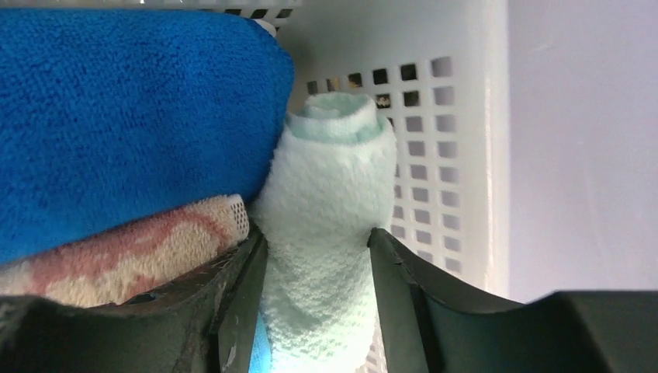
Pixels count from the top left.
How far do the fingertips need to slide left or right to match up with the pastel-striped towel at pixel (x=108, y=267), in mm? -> Just about 58 mm to the left.
